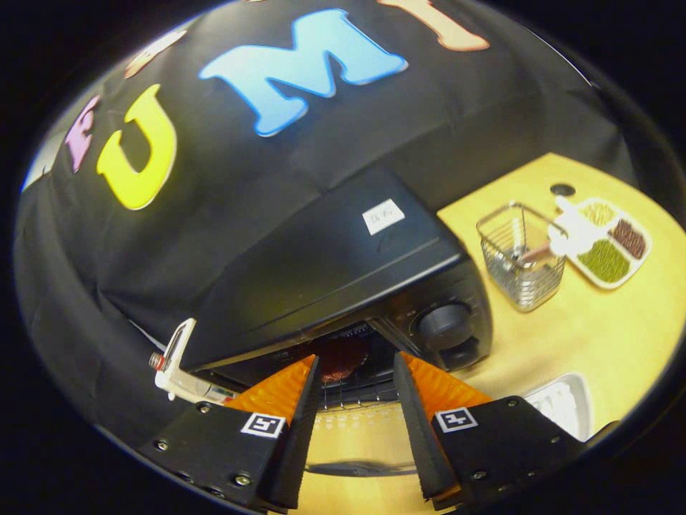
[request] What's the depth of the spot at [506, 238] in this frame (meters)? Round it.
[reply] 0.25 m
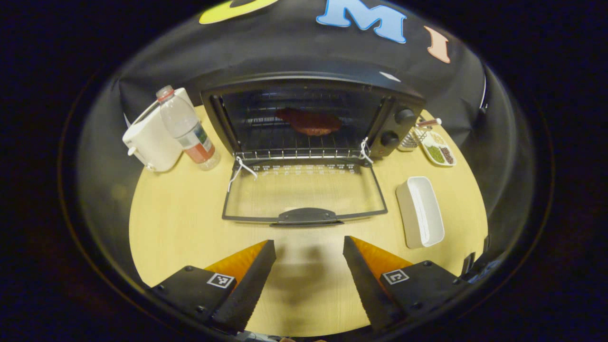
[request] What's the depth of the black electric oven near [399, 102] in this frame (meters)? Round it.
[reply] 0.17 m
